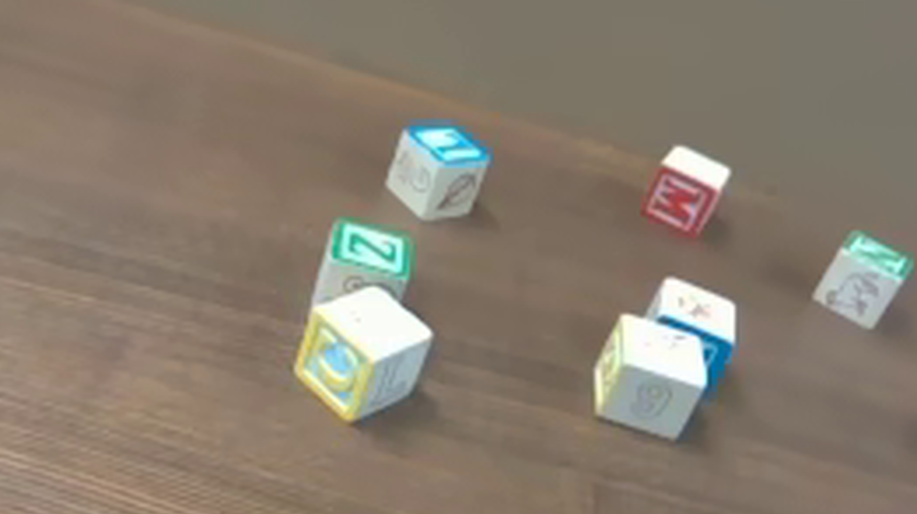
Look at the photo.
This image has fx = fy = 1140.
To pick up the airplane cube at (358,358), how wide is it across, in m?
Around 0.042 metres, I'd say.
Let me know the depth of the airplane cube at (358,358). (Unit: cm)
The airplane cube at (358,358) sits about 36.8 centimetres away.
